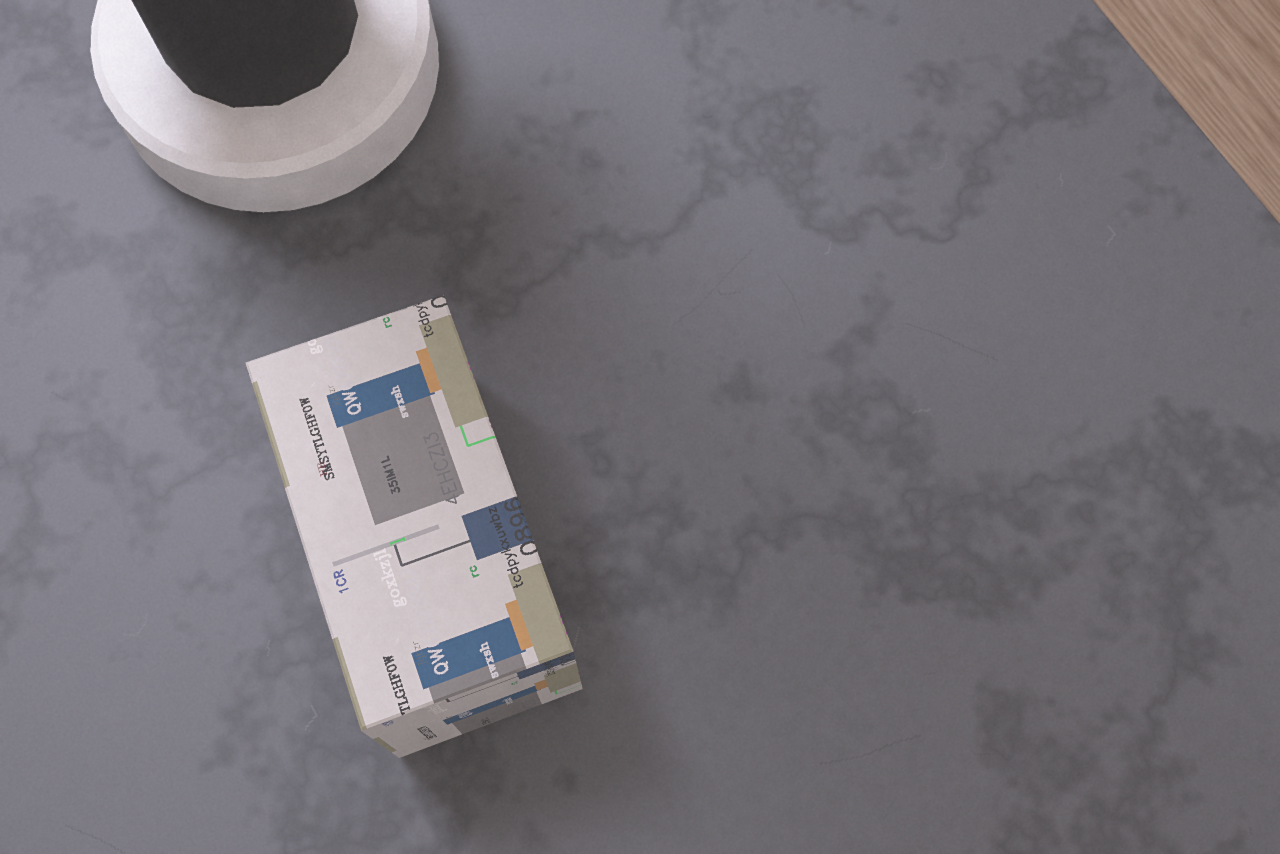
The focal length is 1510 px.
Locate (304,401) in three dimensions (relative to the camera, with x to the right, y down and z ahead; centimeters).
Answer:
(-10.5, -0.8, 47.1)

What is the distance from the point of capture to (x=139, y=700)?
51.6 cm

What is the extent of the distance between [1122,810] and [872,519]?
0.419 ft

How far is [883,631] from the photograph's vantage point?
0.52 meters

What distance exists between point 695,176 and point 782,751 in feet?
0.72

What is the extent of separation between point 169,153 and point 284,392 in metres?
0.13

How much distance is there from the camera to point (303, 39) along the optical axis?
52.4 centimetres

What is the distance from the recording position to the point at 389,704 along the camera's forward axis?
44.2cm

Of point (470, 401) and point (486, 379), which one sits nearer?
point (470, 401)

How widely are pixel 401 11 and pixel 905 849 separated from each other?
0.35m

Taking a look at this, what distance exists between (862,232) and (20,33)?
13.45 inches

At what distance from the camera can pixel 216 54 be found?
1.694ft

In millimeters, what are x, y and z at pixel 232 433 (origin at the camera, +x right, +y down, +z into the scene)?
(-148, 2, 547)

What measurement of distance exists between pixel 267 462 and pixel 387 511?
0.10 m

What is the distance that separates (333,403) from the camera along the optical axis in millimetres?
471

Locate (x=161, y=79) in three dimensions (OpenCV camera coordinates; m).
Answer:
(-0.175, -0.127, 0.553)

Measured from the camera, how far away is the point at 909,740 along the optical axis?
512 millimetres

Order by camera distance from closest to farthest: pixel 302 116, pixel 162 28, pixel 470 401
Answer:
pixel 470 401
pixel 162 28
pixel 302 116

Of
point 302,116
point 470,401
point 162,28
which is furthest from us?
point 302,116

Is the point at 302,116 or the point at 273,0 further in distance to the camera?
the point at 302,116

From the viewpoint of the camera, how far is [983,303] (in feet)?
1.85

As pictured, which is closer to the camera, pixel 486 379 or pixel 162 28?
pixel 162 28

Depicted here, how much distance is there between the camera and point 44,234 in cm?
57.2
